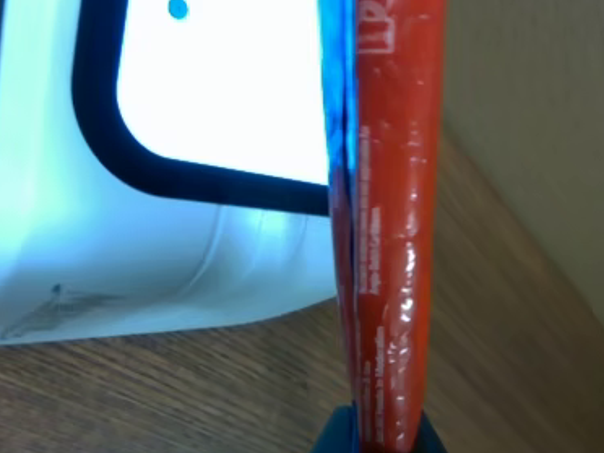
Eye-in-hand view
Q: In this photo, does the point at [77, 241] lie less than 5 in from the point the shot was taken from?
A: Yes.
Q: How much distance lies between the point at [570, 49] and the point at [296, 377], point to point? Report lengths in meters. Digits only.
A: 0.177
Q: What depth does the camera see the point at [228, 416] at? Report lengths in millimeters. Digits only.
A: 167
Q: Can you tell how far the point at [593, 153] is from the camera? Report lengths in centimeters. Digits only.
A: 25.6
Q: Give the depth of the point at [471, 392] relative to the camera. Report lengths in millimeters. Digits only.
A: 260
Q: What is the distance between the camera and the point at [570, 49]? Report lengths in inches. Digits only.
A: 8.4
